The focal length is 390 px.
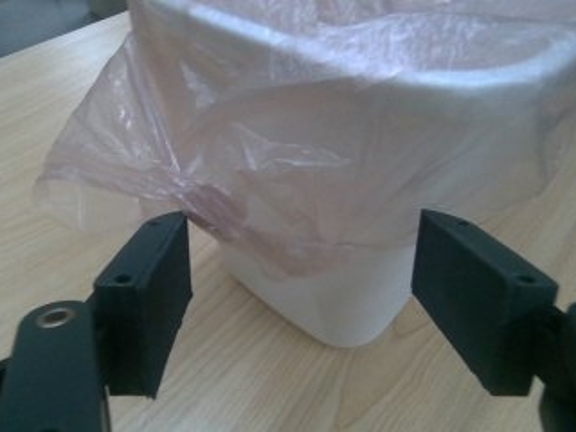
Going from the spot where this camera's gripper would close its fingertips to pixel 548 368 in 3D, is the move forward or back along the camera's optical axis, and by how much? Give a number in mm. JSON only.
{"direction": "back", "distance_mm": 43}

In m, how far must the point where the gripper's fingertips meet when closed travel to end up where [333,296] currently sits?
0.063

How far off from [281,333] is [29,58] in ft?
1.315

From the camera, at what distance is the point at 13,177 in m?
0.275

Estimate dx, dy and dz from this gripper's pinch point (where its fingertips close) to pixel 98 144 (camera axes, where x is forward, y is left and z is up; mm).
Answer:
(16, 68, 31)

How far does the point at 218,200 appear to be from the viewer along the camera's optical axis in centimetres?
10.6

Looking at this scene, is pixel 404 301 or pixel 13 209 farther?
pixel 13 209

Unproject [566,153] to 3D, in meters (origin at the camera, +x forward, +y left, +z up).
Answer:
(0.309, -0.210, 0.047)

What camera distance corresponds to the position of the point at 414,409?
0.184m

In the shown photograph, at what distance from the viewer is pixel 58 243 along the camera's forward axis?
0.779 feet

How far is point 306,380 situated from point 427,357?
2.45 inches

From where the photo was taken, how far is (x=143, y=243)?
0.265 ft

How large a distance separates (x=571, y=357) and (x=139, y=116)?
0.122 m

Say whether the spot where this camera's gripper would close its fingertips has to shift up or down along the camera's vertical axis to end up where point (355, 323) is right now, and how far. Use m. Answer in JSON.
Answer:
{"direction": "down", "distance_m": 0.043}

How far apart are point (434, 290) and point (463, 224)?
0.057 ft

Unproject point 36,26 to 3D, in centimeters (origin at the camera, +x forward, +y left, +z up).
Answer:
(178.0, 121.2, 91.8)

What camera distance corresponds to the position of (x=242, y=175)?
9.7 centimetres

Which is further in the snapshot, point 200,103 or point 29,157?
point 29,157

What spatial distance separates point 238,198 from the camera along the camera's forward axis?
0.337 feet

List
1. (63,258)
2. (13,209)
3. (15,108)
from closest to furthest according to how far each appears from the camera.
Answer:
1. (63,258)
2. (13,209)
3. (15,108)

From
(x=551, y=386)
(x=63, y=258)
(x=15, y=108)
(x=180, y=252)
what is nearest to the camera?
(x=551, y=386)

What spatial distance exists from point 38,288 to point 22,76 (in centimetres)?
26.7

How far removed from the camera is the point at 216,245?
242 millimetres

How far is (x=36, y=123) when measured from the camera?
320 mm

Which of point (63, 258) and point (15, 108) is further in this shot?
point (15, 108)

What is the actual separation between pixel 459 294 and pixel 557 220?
0.225 m

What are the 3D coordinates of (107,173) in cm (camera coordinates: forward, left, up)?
(12.5, 6.0, 1.4)
